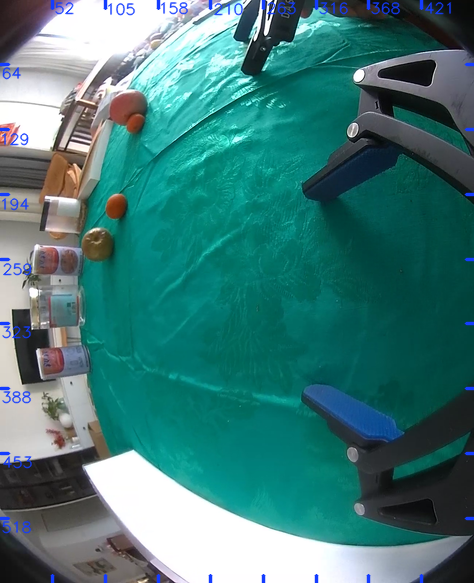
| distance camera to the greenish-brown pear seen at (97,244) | 25.0 centimetres |
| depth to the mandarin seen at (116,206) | 24.1 centimetres |
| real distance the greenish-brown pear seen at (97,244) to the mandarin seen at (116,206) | 5.6 centimetres |
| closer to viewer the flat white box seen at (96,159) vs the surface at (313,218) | the surface at (313,218) |
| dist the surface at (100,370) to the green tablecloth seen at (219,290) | 32.8 centimetres |
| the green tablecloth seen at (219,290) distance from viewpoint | 15.3 centimetres |
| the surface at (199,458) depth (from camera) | 17.4 centimetres |
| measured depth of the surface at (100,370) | 33.1 centimetres |
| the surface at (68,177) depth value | 123.5 centimetres |
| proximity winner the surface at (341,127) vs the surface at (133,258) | the surface at (341,127) |
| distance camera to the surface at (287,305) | 12.3 centimetres |
